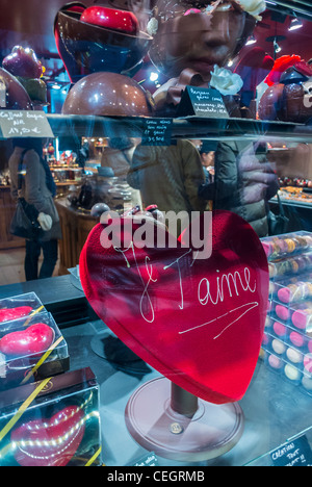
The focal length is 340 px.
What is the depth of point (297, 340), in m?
0.803
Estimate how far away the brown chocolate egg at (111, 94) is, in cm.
64.5
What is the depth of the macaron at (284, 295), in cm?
83.0
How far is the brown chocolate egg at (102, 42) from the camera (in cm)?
66.7
